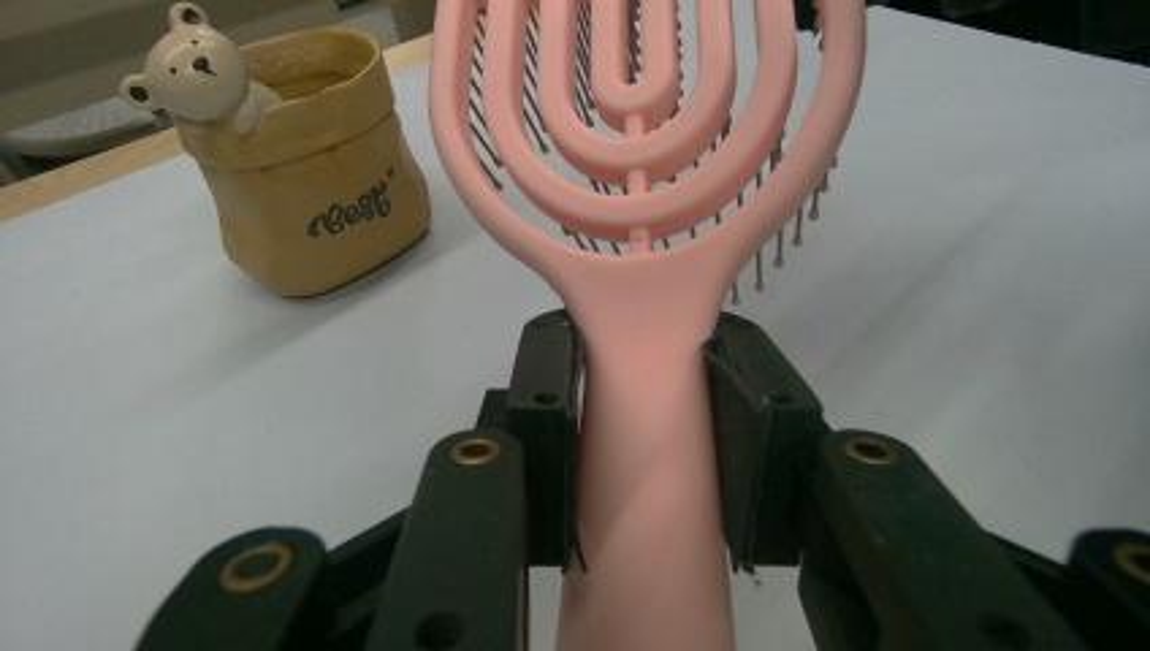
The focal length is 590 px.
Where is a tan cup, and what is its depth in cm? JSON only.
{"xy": [318, 183], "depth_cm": 21.0}
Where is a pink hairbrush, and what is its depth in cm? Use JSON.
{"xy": [695, 191], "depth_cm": 8.1}
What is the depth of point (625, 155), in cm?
8.4
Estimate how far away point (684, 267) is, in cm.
8.2
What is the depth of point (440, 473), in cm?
6.3
